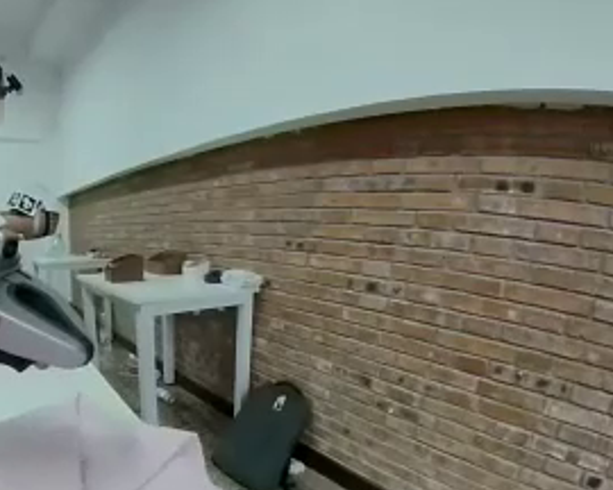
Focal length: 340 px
- Please report the distance between the lens and pixel (280,255). (in feet) Leave out the unit.
= 4.8
- How far would I have to move to get from pixel (148,343) to pixel (250,10) in a straight line? (in feet) Leave out the unit.
= 4.8
- Which sits in front relative to the camera, pixel (570,418) or pixel (484,423)?
= pixel (570,418)
- How far are pixel (484,423) and pixel (570,418) from each other? (in feet) Leave out the unit.
= 0.8
